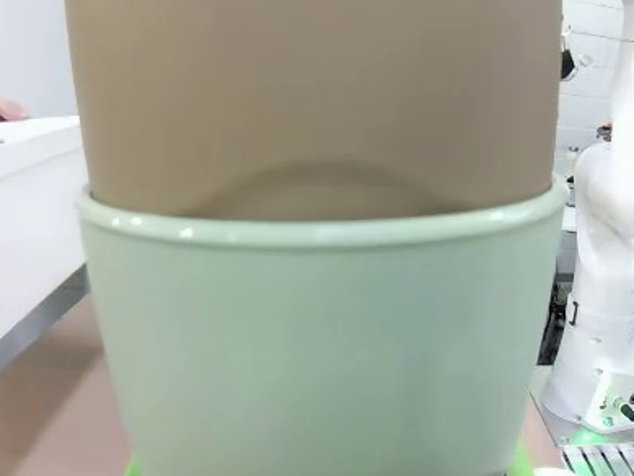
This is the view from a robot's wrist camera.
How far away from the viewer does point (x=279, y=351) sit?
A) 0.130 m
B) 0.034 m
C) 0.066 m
C
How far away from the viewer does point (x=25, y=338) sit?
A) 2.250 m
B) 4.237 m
A
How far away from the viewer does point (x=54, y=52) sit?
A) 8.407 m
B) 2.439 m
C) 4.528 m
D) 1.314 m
B
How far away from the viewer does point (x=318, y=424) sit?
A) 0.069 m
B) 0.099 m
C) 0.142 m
A
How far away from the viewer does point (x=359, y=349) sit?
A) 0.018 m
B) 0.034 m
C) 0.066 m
C
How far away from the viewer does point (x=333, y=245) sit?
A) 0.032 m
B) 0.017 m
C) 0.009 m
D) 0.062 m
D
